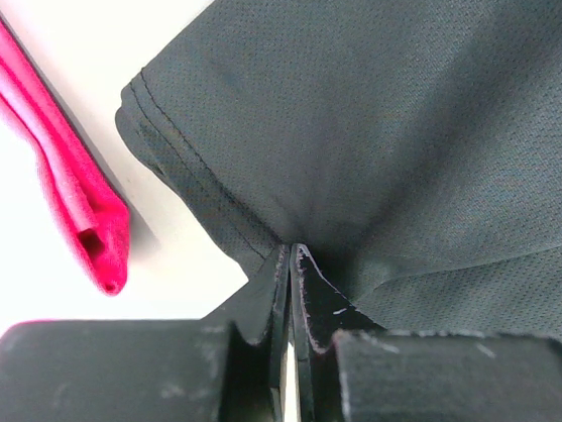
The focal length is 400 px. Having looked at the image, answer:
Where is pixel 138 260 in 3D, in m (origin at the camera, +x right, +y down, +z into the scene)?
(-0.073, 0.026, 0.204)

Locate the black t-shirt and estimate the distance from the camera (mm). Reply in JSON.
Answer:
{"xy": [394, 112], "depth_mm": 121}

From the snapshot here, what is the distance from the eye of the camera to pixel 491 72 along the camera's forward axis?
0.10 meters

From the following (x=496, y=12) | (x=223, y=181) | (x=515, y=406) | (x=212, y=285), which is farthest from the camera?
(x=212, y=285)

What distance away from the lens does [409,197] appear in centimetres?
12.7

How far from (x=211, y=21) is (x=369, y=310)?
11.9cm

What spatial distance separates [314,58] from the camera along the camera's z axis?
123 millimetres

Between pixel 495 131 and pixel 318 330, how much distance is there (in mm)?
77

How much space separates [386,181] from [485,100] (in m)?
0.04

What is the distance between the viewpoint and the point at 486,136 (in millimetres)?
109

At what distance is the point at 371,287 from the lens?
0.478 feet

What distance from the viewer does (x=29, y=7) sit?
6.32 inches

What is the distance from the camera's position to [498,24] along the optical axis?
3.91 inches

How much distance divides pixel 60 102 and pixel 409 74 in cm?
15.1

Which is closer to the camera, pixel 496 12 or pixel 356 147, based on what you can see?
pixel 496 12

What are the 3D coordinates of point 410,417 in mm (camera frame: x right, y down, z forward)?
(10, 16, 30)

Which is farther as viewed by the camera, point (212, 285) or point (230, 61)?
point (212, 285)

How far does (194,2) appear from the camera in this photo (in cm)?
12.8
